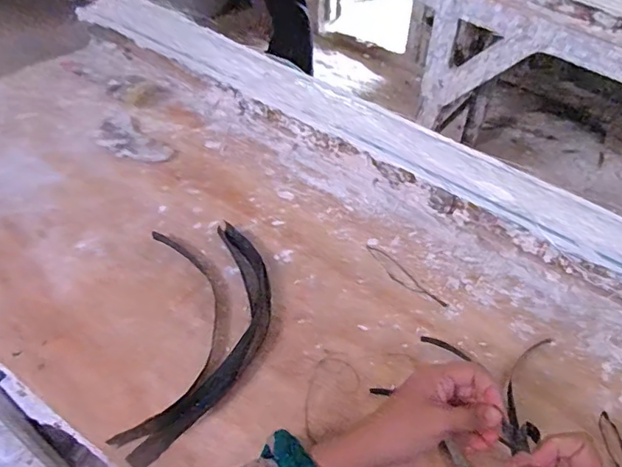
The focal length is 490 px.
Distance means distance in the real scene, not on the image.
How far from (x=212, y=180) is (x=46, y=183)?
0.704 feet

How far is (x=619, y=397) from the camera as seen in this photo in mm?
475

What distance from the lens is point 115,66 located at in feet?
2.99

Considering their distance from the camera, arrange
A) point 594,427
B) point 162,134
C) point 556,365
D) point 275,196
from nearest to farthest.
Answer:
point 594,427, point 556,365, point 275,196, point 162,134

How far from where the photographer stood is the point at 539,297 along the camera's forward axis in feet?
1.87

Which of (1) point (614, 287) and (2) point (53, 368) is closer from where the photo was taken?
(2) point (53, 368)

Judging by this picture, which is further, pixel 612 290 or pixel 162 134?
pixel 162 134

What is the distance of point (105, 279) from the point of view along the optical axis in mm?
586

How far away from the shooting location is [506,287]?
1.915 feet

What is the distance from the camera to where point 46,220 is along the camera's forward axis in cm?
65.3

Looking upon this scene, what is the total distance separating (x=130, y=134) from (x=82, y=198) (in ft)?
0.44

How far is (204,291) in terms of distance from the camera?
0.56 meters

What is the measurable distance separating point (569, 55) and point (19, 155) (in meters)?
1.26

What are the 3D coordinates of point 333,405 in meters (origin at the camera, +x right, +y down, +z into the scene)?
(0.022, 0.168, 0.468)

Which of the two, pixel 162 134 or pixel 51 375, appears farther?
pixel 162 134

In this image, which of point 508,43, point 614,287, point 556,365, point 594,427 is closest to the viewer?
point 594,427

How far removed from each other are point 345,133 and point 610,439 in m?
0.51

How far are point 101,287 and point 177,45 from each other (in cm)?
48.8

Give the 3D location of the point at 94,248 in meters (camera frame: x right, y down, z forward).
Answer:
(-0.256, 0.020, 0.619)

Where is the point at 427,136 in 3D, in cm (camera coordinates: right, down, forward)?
(16.9, -14.0, 70.9)

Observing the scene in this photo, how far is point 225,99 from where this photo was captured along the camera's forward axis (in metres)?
0.84

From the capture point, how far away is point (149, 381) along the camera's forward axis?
485 millimetres

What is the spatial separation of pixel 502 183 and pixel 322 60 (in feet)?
7.45
